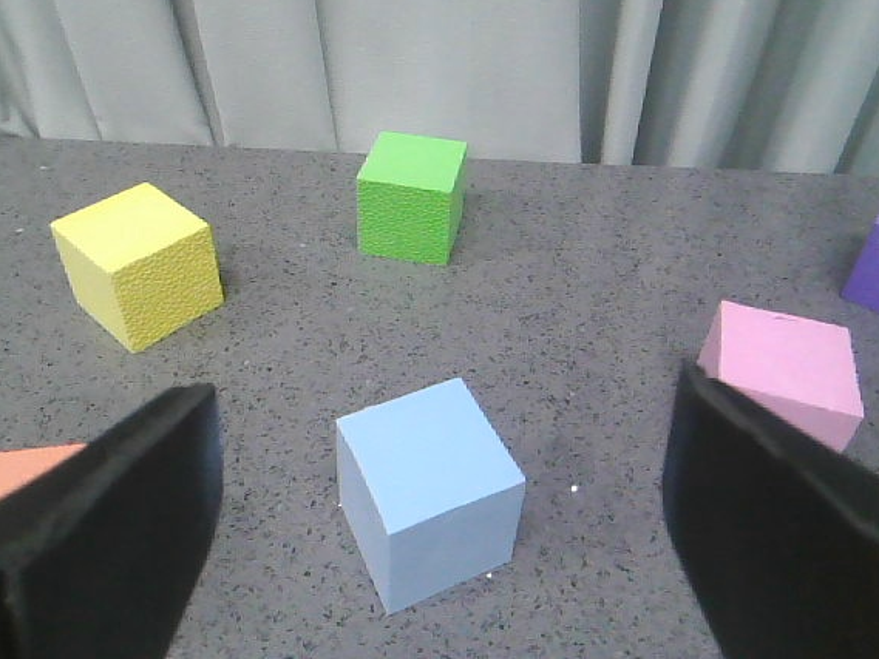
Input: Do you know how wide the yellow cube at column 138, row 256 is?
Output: I'd put it at 3.5 inches.
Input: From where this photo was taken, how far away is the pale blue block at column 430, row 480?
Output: 11.7 inches.
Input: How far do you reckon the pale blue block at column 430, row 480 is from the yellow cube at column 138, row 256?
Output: Around 8.0 inches, point to point.
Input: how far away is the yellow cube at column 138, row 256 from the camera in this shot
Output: 15.6 inches from the camera.
